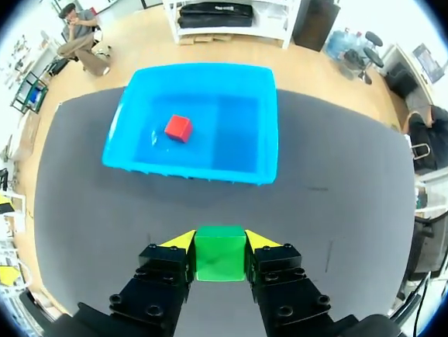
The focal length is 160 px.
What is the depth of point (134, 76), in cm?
20.6
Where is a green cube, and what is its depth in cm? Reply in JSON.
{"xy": [220, 254], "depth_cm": 9.7}
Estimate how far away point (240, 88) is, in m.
0.246
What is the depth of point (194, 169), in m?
0.173
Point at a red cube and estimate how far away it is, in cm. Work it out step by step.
Location: (177, 127)
Edge pixels: (174, 139), (185, 117)
Apparent span = √((185 − 174)² + (139 − 117)²) = 25 px
Real span ≈ 3.6 cm
Distance = focal length × real span ÷ apparent span = 160 × 3.6 ÷ 25 = 23.0 cm
